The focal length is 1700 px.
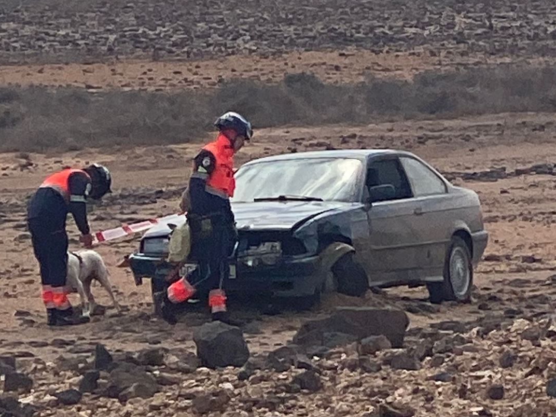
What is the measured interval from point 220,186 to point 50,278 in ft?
6.25

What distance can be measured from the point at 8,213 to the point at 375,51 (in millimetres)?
28450

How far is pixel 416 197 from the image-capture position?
618 inches

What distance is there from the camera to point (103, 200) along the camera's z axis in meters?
25.6

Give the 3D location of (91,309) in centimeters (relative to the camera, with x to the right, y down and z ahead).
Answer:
(-166, 90, 1513)

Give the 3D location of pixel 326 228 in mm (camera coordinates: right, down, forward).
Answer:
(409, 168, 14335)

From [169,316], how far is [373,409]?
4950 millimetres

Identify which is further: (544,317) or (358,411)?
(544,317)

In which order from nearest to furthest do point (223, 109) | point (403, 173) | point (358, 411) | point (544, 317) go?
1. point (358, 411)
2. point (544, 317)
3. point (403, 173)
4. point (223, 109)

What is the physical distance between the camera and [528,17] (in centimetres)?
5917

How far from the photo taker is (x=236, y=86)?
130ft

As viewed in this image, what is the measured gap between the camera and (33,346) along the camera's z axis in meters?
13.5

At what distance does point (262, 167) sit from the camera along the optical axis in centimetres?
1585

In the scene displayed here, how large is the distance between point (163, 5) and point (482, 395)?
176 feet

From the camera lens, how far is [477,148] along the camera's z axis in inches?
1354

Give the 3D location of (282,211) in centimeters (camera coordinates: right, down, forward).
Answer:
(4, 3, 1456)

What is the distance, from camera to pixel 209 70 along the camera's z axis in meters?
48.4

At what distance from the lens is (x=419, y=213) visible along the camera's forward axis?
15.5 meters

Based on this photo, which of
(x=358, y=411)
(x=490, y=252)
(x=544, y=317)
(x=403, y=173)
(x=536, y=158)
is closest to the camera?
(x=358, y=411)

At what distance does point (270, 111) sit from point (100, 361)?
27.2 metres

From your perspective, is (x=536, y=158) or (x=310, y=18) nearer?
(x=536, y=158)

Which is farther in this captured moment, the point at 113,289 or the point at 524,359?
the point at 113,289

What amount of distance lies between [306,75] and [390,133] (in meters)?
7.47
